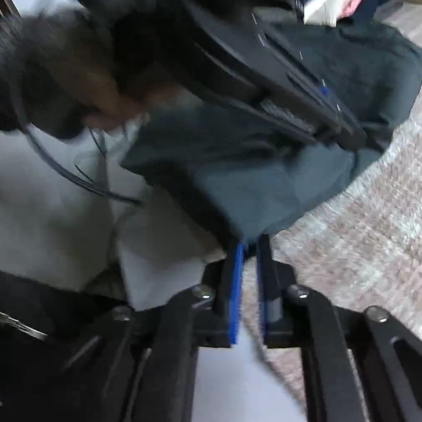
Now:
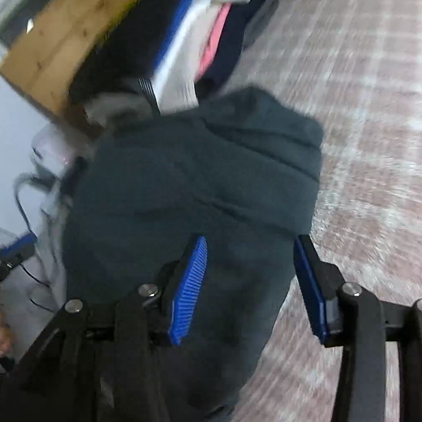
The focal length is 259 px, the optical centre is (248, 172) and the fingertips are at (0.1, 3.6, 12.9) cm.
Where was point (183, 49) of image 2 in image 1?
out of view
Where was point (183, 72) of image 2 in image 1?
[329, 10]
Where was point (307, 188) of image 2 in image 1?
[411, 85]
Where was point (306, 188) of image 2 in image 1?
[410, 85]
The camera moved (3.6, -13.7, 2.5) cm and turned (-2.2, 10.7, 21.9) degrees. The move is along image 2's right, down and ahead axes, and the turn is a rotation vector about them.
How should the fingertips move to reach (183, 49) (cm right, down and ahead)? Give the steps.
Same point in image 1: out of view, so can't triangulate
Depth: about 26.5 cm
Right of the camera: about -7.4 cm
Down from the camera: about -14.1 cm
Offset = (right, down, depth) - fingertips = (-7.4, -14.1, 26.5) - (0.1, 3.6, 12.9) = (-7.5, -17.7, 13.6) cm
If I closed now, would that point be between the fingertips? no
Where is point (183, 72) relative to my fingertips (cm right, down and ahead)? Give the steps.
Same point in image 1: (329, 10)
Lens distortion: too large to triangulate
Depth: about 26.3 cm
Right of the camera: about -7.1 cm
Down from the camera: about -11.0 cm
Offset = (right, down, depth) - fingertips = (-7.1, -11.0, 26.3) - (0.1, 3.6, 12.9) = (-7.2, -14.6, 13.4) cm
If I closed now, would that point be between the fingertips? no
